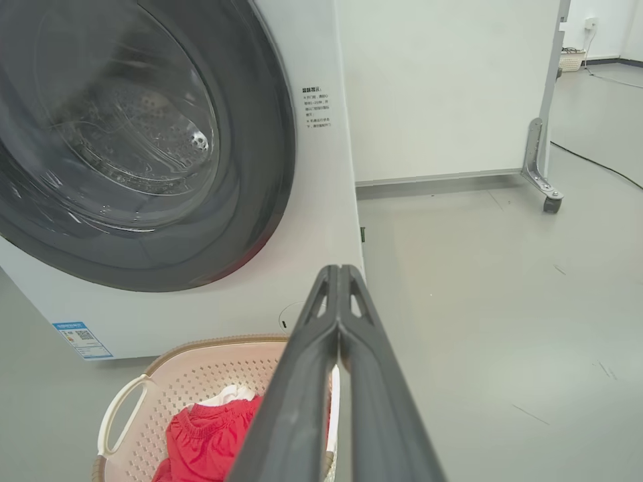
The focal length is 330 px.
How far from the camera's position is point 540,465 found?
1.302 ft

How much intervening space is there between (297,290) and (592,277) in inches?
25.63

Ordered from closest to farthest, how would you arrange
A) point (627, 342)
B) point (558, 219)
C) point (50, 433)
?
point (627, 342), point (50, 433), point (558, 219)

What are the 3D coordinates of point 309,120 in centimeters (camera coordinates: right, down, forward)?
(-1.4, -14.5, 41.4)

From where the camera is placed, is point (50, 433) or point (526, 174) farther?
point (526, 174)

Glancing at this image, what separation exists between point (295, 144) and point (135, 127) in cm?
22.8

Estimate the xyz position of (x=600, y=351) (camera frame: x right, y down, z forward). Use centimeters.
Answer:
(48.9, 19.3, 51.8)

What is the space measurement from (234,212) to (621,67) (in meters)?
3.665

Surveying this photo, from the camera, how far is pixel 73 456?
55.3 centimetres

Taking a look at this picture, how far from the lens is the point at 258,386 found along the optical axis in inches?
21.84

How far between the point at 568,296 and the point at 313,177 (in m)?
0.595

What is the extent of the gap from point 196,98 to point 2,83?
9.21 inches

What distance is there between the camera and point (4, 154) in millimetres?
473

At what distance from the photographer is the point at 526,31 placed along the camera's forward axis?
2.819ft

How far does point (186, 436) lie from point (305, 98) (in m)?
0.491

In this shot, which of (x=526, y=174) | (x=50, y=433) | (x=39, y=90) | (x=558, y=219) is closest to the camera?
(x=39, y=90)

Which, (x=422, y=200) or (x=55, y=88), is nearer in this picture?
(x=55, y=88)

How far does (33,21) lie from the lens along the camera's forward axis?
15.51 inches

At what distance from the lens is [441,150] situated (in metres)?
1.033

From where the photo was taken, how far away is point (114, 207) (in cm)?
51.9

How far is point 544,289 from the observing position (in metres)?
0.673

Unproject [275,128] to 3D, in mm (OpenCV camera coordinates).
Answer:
(-53, -130, 404)

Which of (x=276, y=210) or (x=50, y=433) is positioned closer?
(x=276, y=210)
